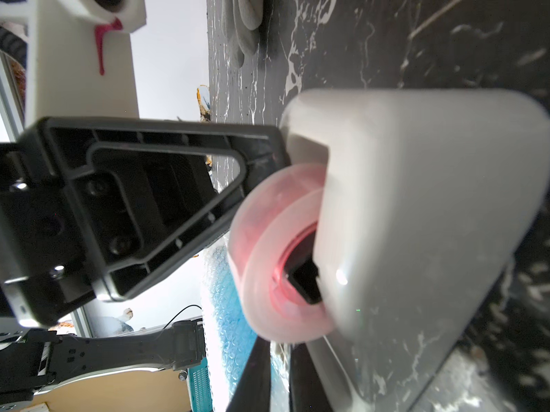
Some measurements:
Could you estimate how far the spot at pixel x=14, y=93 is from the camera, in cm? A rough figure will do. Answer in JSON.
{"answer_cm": 52}
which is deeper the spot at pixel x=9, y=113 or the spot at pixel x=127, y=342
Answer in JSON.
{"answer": "spot at pixel x=9, y=113"}
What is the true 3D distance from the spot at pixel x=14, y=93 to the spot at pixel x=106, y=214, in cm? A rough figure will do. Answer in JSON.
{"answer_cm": 72}
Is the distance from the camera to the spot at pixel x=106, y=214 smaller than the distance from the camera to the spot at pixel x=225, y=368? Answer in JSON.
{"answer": true}
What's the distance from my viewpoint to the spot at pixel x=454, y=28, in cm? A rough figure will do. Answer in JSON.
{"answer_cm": 7}
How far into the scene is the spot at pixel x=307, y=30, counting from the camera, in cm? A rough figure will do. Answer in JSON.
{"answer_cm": 15}
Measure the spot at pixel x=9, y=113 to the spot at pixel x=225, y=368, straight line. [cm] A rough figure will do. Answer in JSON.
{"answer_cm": 70}
